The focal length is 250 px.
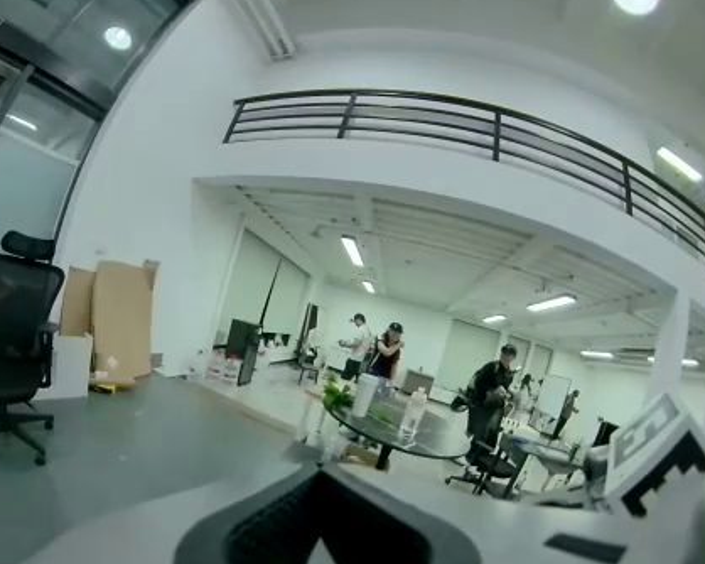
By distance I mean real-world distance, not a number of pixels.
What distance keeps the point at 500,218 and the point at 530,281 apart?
190.8cm

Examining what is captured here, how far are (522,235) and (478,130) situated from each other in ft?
3.769

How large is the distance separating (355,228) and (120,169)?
2.941 meters

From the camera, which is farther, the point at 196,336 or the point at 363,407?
the point at 196,336

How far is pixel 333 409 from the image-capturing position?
105.5cm

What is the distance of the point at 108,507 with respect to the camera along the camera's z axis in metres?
0.545

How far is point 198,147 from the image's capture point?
102.07 inches

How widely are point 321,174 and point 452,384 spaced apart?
469.7cm

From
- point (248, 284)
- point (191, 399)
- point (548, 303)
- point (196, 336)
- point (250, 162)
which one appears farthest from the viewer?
point (248, 284)

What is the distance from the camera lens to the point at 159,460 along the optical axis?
1039 mm

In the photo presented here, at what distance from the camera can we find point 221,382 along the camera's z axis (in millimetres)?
3179

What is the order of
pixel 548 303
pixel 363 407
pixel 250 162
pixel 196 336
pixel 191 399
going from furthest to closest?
pixel 548 303
pixel 196 336
pixel 250 162
pixel 191 399
pixel 363 407

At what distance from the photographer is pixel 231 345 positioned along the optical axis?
3.555 meters

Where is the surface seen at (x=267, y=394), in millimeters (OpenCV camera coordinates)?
(-1297, 1688, 3470)

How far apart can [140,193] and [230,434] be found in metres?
2.483

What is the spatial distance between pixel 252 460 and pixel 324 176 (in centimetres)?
244.7

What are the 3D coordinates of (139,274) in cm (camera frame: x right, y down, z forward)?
(-216.6, -18.0, 213.8)

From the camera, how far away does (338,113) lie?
2554 mm

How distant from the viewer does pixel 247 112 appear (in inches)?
111.85

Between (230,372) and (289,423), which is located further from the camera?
(230,372)

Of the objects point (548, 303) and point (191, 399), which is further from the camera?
point (548, 303)

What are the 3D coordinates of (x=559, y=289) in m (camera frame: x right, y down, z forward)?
(3.001, -0.023, 3.268)

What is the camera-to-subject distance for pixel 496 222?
2.149 meters
